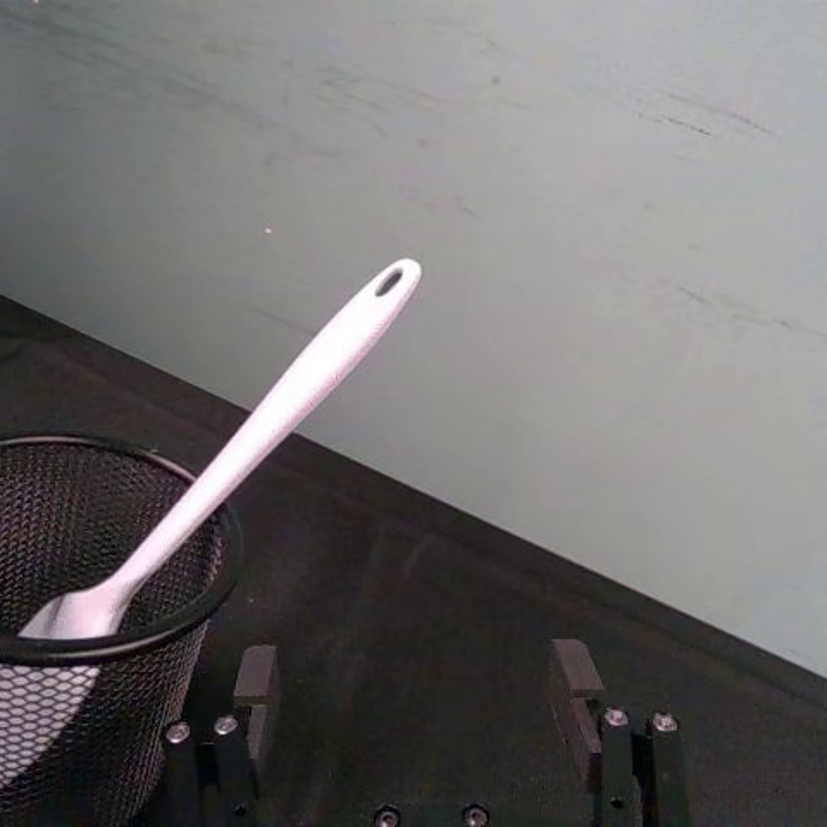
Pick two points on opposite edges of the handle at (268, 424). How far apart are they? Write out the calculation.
Real size: about 13.3 cm
Opposite edges: (113, 593), (416, 263)
Size in the image = sqrt((416 - 113)^2 + (593 - 263)^2) = 448 px
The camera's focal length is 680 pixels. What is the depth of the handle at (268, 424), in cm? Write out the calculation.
Depth = focal length * real size / size in the image = 680 * 13.3 / 448 = 20.2 cm
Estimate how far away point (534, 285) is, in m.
0.663
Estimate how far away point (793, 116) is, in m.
0.552
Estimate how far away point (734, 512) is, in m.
0.685
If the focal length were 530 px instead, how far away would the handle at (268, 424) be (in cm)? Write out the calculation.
Depth = focal length * real size / size in the image = 530 * 13.3 / 448 = 15.7 cm
